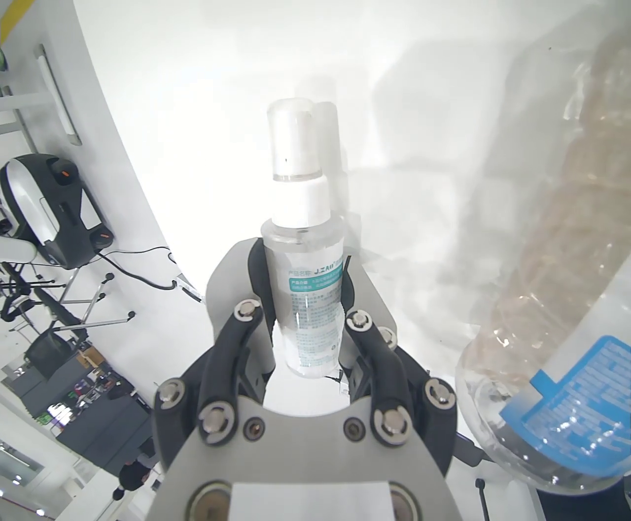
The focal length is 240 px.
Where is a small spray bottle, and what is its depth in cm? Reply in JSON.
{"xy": [303, 239], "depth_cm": 10.1}
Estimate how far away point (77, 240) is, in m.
1.345
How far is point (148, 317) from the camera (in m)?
2.036
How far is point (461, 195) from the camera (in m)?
0.095
